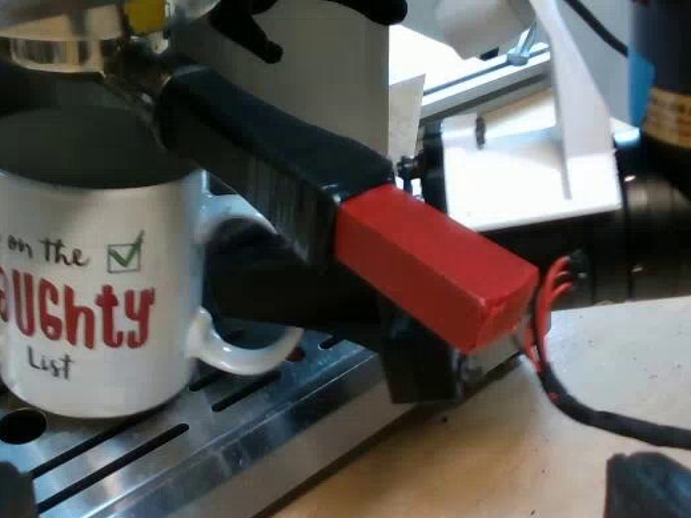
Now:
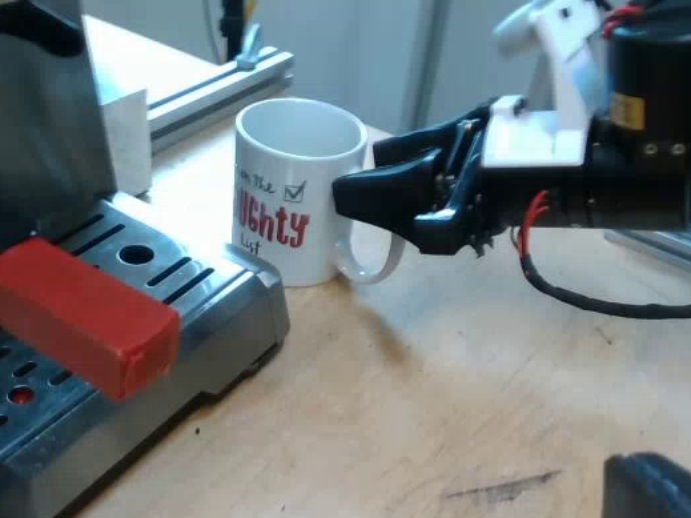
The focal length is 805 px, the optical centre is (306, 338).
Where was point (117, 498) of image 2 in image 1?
[364, 471]
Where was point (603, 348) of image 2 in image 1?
out of view
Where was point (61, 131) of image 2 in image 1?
[350, 106]
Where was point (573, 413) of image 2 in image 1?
out of view
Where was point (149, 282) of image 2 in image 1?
hidden
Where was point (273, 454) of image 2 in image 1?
[524, 456]
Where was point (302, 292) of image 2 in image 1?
hidden
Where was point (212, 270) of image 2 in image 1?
hidden
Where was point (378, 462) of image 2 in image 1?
hidden
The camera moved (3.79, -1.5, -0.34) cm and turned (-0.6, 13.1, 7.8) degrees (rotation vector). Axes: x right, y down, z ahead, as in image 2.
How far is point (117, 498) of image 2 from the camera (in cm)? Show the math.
Same point in image 1: (364, 471)
Lens distortion: small
With the camera's turn undone = (364, 471) rotated by (0.6, -13.1, -7.8) degrees = (197, 467)
Disparity in x = 197 - 117 = 80 px
Pixels from centre = 197 - 306 = -109 px
Depth = (focal length * move right - pixels from centre * move ahead) / disparity = (805 * 3.79 - (-109) * (-0.34)) / 80 = (3050.95 - 37.06) / 80 = 3013.89 / 80 = 37.7 cm
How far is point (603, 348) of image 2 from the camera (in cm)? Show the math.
Same point in image 1: out of view, so can't triangulate
Depth by eye ~ 51.2 cm
